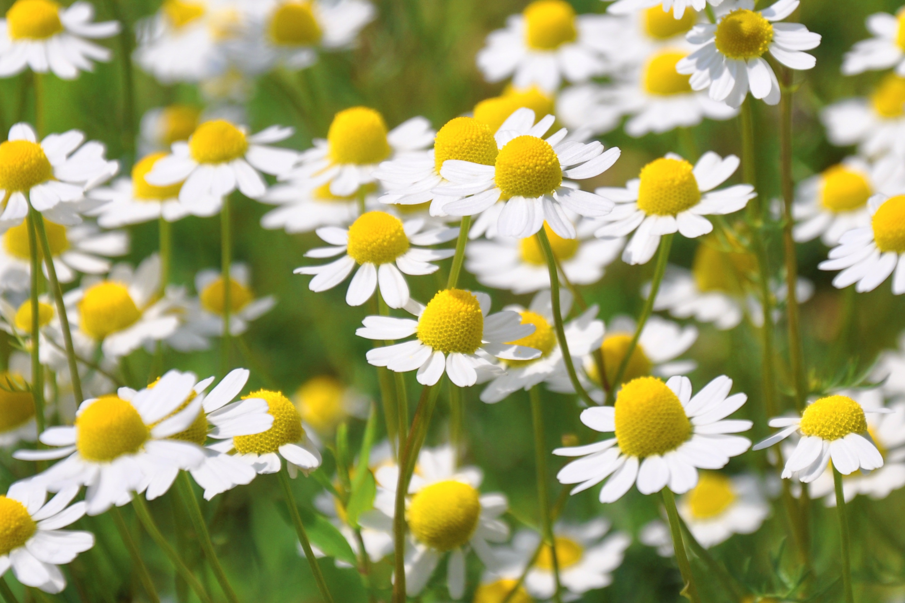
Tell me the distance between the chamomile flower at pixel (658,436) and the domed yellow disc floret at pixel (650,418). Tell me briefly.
Roughly 0.2 cm in a straight line.
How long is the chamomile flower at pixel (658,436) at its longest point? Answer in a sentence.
It comes to about 2.2 cm.
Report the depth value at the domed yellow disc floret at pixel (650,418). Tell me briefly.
About 14.6 cm.
